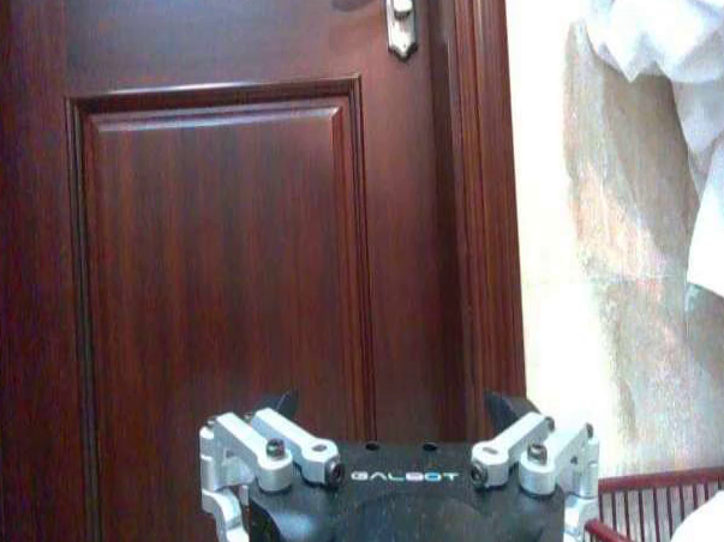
**Depth reading at the surface at (x=542, y=19)? Reply in plain English.**
526 mm, roughly.

**camera distance: the surface at (x=283, y=97) less than the surface at (x=494, y=271)?**
no

**What's the spatial distance between the surface at (x=153, y=263) and the surface at (x=191, y=77)? Reply in plain English.**
Estimated: 225 mm.

